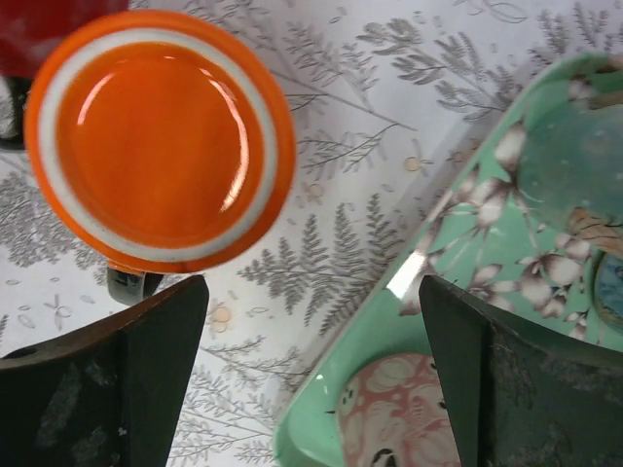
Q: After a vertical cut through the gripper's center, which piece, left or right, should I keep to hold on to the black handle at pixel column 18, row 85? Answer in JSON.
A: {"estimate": "left"}
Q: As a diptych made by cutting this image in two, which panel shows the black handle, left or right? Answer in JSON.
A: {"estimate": "left"}
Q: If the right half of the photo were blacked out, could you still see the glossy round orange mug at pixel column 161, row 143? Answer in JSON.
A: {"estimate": "yes"}
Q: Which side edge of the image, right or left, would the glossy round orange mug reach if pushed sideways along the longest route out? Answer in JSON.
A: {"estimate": "right"}
